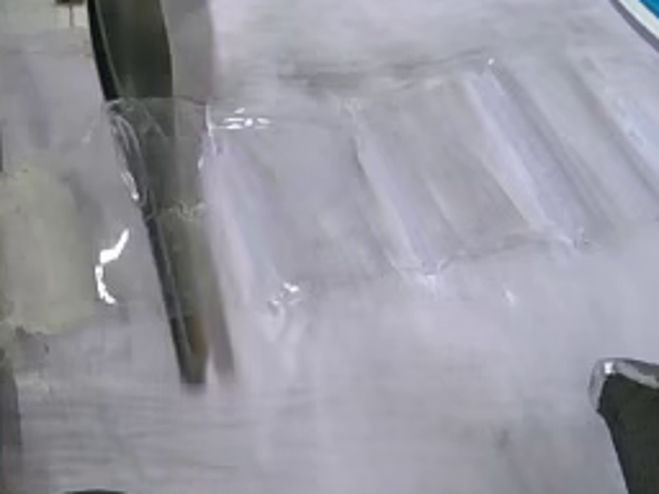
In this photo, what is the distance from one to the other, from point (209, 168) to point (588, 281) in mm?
47

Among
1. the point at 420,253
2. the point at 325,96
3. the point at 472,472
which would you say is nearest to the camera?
the point at 472,472

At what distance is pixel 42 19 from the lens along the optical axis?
15.6cm

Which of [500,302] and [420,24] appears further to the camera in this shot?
[420,24]

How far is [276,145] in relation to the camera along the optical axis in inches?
5.25

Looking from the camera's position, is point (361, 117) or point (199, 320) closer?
point (199, 320)

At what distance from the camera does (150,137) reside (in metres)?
0.133

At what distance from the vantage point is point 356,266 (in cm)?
11.9

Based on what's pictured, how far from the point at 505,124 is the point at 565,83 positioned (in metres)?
0.013

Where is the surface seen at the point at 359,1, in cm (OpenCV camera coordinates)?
(0.4, -3.7, 16.2)

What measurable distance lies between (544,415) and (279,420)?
2.6cm

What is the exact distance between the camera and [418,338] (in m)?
0.112

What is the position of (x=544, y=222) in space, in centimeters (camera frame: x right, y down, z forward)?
(2.5, -0.3, 12.6)

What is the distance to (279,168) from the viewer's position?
13.0cm

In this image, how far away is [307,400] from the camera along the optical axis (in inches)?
4.13

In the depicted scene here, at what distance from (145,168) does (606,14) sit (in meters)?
0.077

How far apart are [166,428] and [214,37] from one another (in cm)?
7.2

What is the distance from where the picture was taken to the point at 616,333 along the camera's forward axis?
0.376ft

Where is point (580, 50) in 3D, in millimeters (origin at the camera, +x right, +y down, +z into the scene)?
(35, -28, 154)

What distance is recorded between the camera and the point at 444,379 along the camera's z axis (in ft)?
0.354

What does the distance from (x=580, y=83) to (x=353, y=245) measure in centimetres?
4.6

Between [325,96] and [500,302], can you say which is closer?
[500,302]

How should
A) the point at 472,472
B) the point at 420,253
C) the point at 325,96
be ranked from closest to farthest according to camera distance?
the point at 472,472 < the point at 420,253 < the point at 325,96
